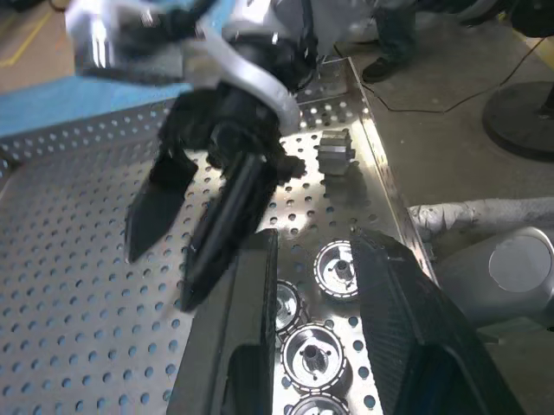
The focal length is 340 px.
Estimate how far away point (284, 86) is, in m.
0.206
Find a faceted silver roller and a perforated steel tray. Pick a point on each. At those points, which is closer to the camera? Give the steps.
Faceted silver roller: at (333, 265), depth: about 23.3 cm
Perforated steel tray: at (95, 330), depth: about 25.6 cm
Compare the depths: 23.3 < 25.6
Answer: faceted silver roller
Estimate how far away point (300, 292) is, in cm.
23.6
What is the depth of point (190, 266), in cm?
18.5
